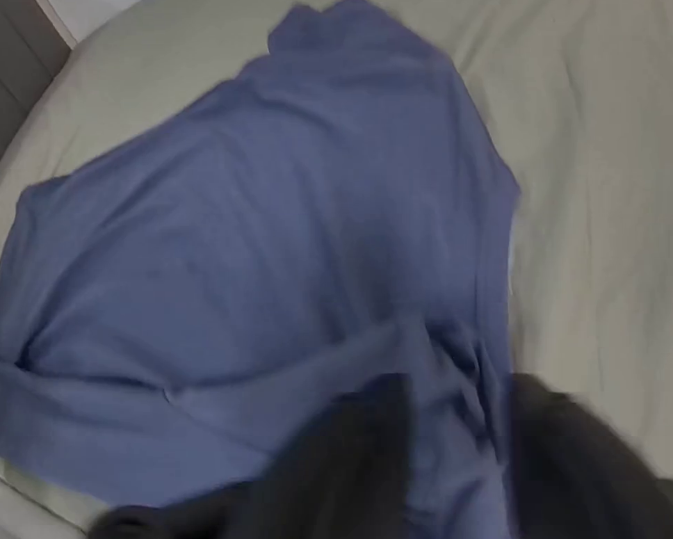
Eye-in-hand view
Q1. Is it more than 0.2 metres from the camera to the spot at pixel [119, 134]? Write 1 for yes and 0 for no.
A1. 1

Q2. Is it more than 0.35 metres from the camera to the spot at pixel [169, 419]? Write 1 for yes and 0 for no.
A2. 0

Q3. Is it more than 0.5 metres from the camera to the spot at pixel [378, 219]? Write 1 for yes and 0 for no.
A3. 0

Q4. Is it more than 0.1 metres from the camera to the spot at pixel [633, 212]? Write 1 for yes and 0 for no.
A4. 1

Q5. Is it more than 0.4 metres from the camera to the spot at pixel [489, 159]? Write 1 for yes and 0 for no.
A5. 0

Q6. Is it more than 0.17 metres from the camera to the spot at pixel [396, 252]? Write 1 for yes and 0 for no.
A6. 1

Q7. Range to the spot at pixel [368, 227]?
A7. 0.239 metres.

